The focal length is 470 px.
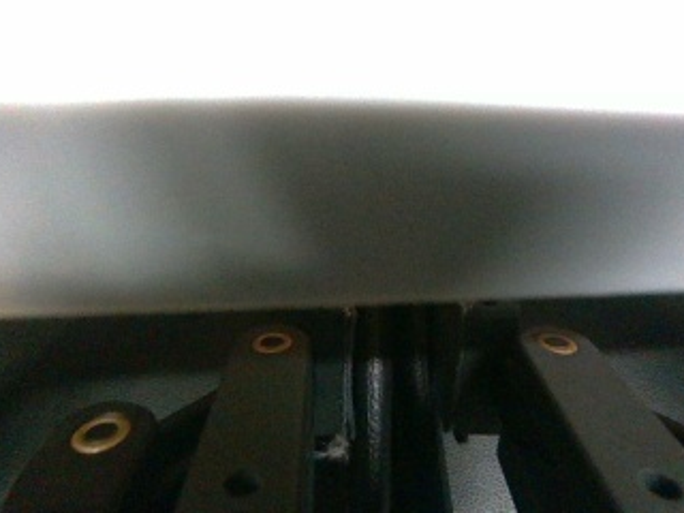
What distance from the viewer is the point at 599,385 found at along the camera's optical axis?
6.3 centimetres

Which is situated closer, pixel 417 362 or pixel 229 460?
pixel 229 460

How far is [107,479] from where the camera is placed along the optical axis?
0.05 meters

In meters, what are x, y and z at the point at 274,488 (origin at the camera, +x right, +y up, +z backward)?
(-0.007, -0.025, -0.049)

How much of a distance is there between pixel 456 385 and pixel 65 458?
5.8 centimetres

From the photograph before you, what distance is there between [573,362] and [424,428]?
0.03 m

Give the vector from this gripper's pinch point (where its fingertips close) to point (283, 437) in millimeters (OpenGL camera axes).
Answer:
(-17, -14, 58)

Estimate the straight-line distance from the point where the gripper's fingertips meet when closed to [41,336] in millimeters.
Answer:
93

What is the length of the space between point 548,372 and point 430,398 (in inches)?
1.13

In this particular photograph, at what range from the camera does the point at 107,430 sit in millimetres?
60

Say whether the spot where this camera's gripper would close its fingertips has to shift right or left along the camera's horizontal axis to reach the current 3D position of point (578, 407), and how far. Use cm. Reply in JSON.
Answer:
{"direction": "right", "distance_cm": 2.0}

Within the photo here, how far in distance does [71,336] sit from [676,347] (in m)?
0.18

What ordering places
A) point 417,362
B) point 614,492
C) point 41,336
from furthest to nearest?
point 41,336, point 417,362, point 614,492

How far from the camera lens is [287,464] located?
52 millimetres

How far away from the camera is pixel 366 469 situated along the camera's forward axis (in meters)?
0.08

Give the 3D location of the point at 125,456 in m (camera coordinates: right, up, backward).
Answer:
(-0.026, -0.024, -0.055)

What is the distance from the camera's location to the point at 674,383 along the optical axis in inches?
5.42

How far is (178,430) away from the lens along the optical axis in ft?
0.21

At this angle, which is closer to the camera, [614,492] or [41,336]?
[614,492]

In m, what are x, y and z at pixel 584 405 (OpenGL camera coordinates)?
(0.031, -0.019, -0.059)

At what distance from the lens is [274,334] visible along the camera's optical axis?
0.251ft

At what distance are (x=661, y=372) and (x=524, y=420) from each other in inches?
4.00

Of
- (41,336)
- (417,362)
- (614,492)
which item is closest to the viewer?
(614,492)

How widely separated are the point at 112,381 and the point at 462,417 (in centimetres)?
8.9

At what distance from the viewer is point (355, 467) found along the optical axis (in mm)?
79
